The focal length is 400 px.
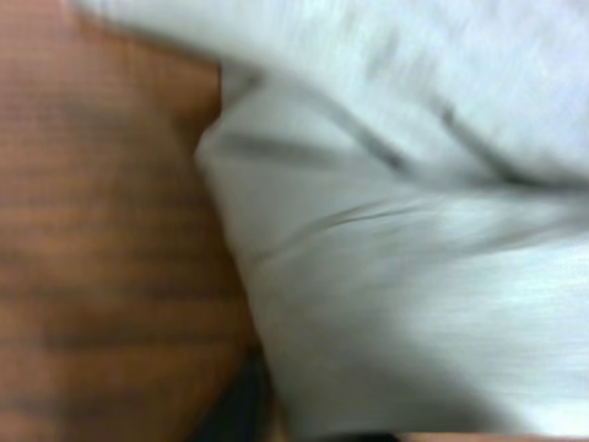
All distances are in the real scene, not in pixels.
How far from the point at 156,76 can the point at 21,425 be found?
0.432ft

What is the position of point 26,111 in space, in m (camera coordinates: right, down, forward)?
(-0.101, -0.041, 0.147)

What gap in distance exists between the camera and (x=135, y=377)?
12.3cm

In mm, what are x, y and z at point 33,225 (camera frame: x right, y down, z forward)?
(-88, 1, 133)

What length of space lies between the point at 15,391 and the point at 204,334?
0.056m

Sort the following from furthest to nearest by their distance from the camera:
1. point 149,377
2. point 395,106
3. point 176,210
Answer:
point 395,106 → point 176,210 → point 149,377

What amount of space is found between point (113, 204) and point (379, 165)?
0.107 metres

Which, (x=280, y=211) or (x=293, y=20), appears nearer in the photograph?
(x=280, y=211)

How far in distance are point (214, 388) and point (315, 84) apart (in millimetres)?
131

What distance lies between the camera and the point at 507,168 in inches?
7.49

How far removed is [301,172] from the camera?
157 mm

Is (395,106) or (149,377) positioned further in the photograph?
(395,106)

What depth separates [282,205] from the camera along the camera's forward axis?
0.489 feet

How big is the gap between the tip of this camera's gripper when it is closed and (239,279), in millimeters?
52

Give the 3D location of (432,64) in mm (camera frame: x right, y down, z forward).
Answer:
(70, -79, 201)

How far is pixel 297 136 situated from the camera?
0.164 metres

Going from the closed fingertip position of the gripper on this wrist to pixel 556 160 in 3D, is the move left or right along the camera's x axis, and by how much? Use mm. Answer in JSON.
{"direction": "right", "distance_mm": 131}

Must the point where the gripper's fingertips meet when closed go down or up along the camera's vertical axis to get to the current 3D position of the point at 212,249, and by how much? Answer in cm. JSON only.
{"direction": "up", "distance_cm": 2.4}

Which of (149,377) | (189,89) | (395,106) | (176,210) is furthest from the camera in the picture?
(395,106)

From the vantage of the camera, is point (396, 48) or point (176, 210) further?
point (396, 48)

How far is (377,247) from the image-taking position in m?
0.152

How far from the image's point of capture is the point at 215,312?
136 mm

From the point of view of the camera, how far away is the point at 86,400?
0.118m

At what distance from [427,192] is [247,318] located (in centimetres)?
9.2

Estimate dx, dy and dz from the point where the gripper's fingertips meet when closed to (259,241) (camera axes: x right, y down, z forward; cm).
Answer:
(-1.1, -2.7, 4.7)

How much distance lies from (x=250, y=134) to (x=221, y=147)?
0.013 m

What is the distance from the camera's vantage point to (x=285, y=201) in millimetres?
150
